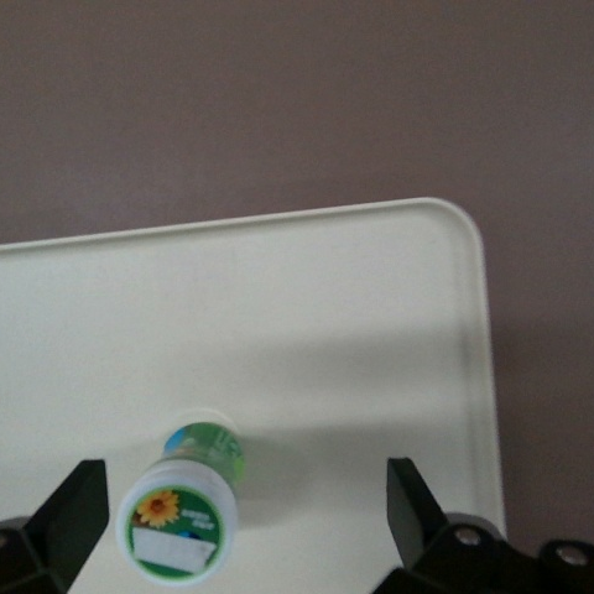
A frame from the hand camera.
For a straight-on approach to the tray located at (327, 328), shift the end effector 1.5 inches to the right and 0.7 inches up.
